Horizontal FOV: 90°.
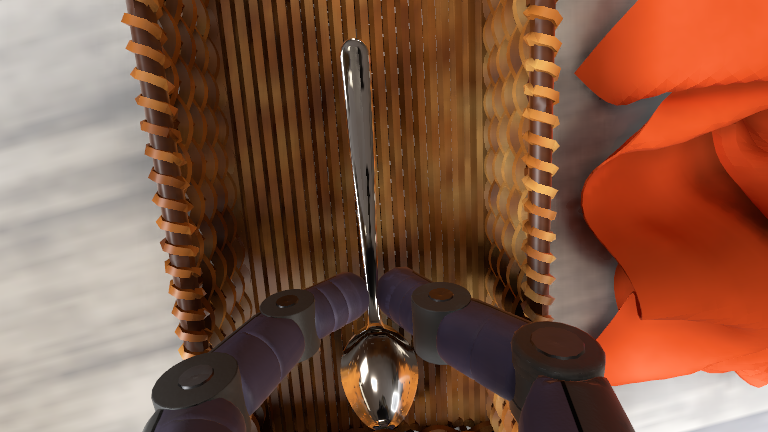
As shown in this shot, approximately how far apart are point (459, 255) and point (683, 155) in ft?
0.312

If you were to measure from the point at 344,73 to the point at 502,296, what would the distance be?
3.56 inches

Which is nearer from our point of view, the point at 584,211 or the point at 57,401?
the point at 584,211

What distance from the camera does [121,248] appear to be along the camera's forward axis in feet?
0.489

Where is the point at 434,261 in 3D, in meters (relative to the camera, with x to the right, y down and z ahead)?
(0.020, 0.018, 0.151)

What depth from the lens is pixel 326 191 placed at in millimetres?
144

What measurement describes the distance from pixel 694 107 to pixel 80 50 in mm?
209

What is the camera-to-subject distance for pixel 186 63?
0.112 meters

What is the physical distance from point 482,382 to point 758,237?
110 millimetres

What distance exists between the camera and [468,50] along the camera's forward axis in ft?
0.447

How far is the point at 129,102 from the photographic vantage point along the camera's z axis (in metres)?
0.139

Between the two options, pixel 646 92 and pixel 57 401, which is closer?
pixel 646 92

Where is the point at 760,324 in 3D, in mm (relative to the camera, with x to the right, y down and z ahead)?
(118, 34, 120)

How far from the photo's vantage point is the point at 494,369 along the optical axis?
89mm

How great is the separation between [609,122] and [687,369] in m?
0.097

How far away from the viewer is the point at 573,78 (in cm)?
14.4

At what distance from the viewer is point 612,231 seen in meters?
0.133

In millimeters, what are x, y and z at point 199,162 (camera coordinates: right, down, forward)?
(-54, -16, 112)

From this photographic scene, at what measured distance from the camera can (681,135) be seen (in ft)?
0.410

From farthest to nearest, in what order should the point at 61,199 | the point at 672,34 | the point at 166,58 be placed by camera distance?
the point at 61,199 → the point at 672,34 → the point at 166,58

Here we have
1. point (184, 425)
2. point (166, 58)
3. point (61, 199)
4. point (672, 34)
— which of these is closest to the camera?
point (184, 425)

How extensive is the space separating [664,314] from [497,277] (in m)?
0.052

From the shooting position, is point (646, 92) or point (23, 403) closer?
point (646, 92)
